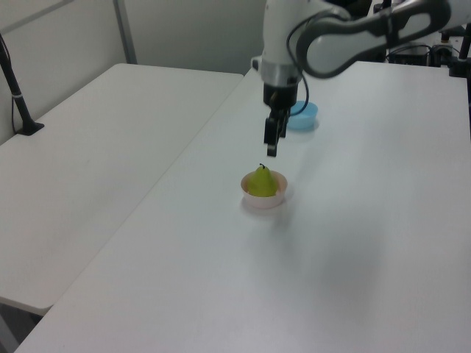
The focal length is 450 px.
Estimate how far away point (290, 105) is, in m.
0.965
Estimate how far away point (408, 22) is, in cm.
75.0
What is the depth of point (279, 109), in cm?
96.4
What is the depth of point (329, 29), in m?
0.773
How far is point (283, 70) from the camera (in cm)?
90.6
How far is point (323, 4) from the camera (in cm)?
85.4
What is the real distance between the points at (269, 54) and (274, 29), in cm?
5.4
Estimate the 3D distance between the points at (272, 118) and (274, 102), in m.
0.037
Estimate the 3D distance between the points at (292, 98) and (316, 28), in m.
0.201
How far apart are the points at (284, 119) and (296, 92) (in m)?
0.065
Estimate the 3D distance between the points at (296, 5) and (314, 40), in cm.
10.6
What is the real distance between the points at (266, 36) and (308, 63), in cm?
13.1
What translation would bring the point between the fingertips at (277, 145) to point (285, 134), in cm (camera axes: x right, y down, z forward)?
2.2, -2.7, 2.8
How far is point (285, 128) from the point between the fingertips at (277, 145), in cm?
5.1
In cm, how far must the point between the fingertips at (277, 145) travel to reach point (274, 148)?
5.6
